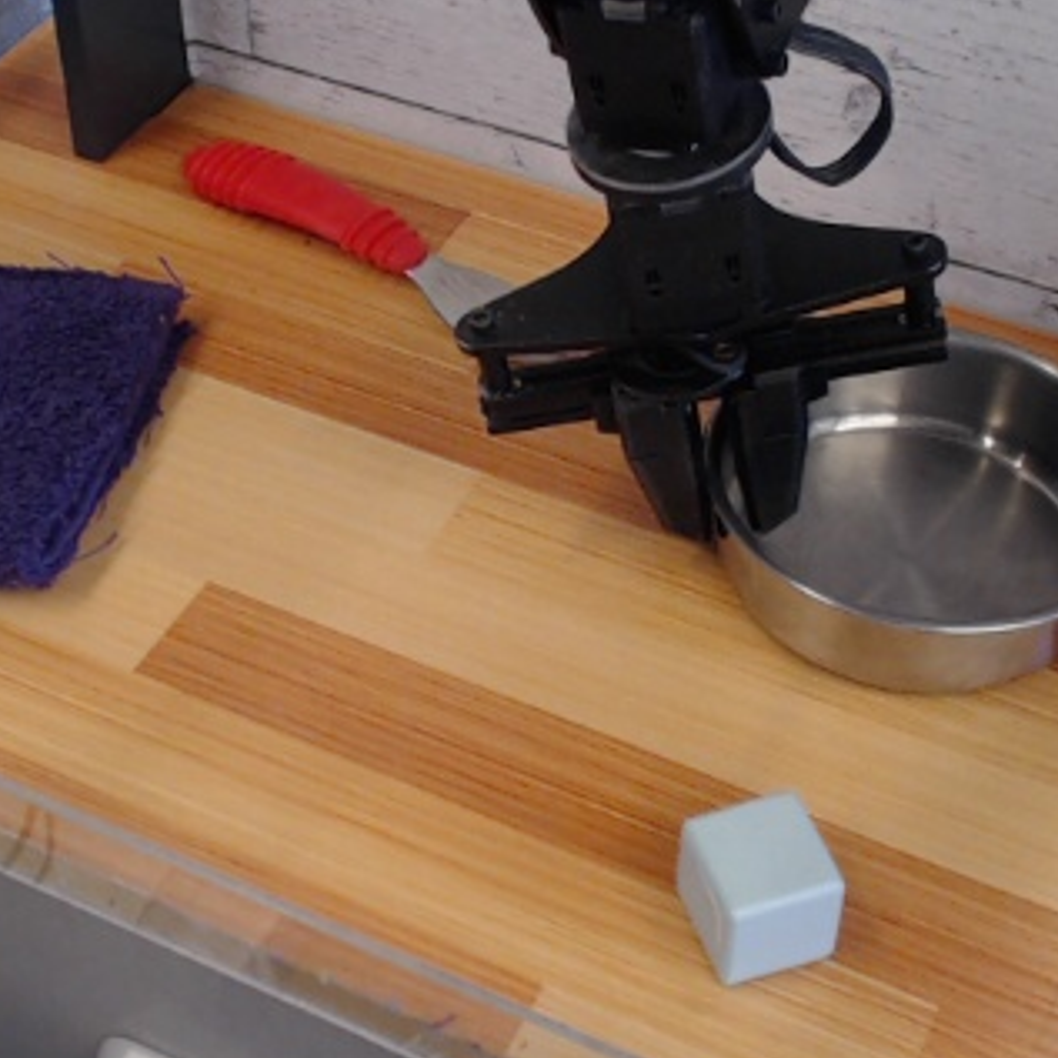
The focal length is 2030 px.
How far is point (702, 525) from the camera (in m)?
0.463
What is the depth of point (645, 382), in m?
0.432
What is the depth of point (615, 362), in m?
0.433
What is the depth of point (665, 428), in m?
0.436
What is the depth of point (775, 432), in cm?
43.9
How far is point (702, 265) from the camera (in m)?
0.406
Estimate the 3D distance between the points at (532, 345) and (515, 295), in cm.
1.6
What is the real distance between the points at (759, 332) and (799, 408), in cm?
1.9
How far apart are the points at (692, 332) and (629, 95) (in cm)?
6.0
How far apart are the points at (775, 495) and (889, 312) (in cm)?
4.9
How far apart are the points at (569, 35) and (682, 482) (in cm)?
11.5
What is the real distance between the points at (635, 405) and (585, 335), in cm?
1.9
